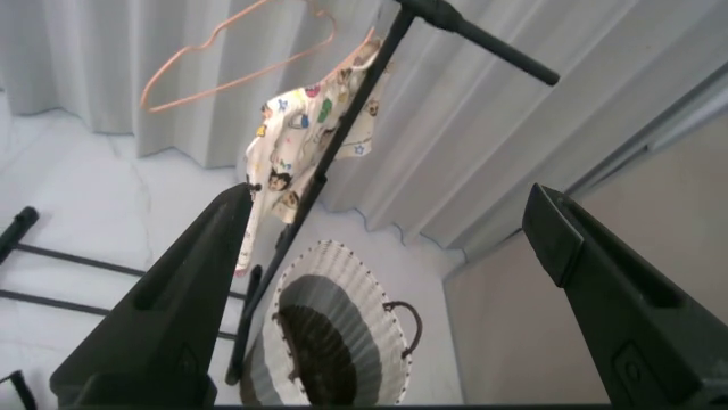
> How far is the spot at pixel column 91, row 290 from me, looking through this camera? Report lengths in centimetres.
approx. 108cm
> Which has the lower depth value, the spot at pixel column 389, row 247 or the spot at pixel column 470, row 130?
the spot at pixel column 470, row 130
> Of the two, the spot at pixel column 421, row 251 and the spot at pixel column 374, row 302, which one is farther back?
the spot at pixel column 421, row 251
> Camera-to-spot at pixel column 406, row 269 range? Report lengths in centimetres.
approx. 170cm
